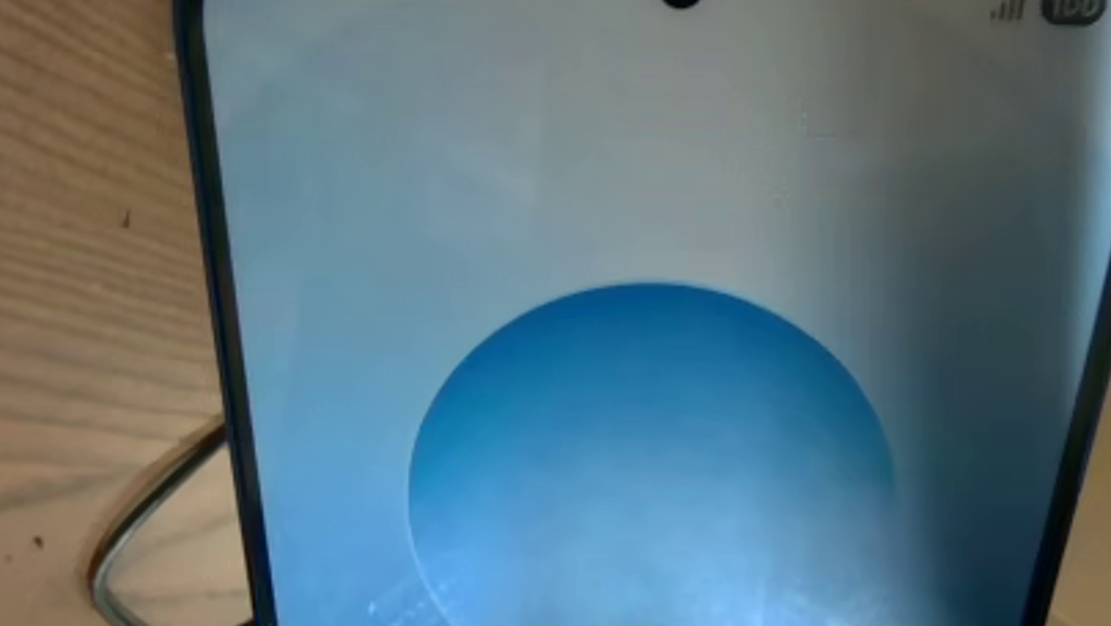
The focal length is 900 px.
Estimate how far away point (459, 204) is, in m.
0.07
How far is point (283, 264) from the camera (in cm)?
7.3
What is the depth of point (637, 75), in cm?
6.8
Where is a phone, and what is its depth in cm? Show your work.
Pixel: (678, 177)
Edge pixels: (223, 376), (1104, 376)
Apparent size = 1104 − 223 = 881 px
True size ≈ 7.5 cm
Distance = focal length × true size ÷ apparent size = 900 × 7.5 ÷ 881 = 7.7 cm
